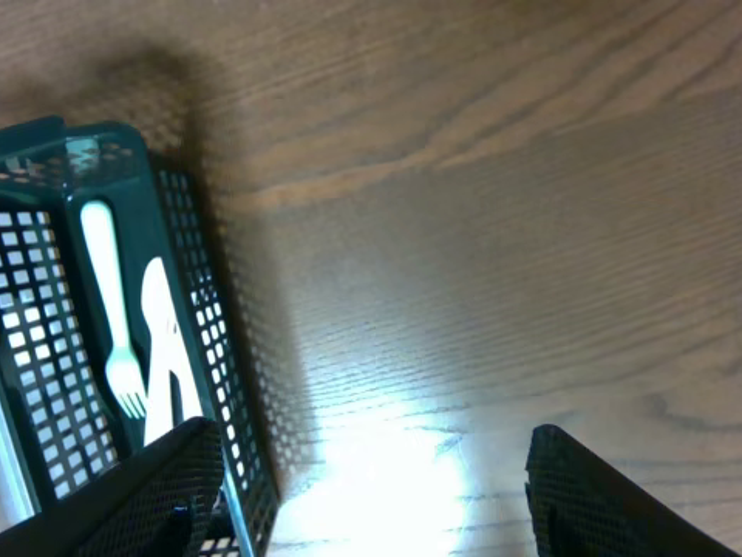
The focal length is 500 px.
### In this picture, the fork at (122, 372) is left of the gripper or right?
Left

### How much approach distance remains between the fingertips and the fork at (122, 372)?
0.220 m

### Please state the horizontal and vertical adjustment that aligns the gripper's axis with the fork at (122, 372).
Left by 0.177 m and down by 0.137 m

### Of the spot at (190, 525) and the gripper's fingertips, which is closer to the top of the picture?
The gripper's fingertips

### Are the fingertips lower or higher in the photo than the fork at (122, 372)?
Lower

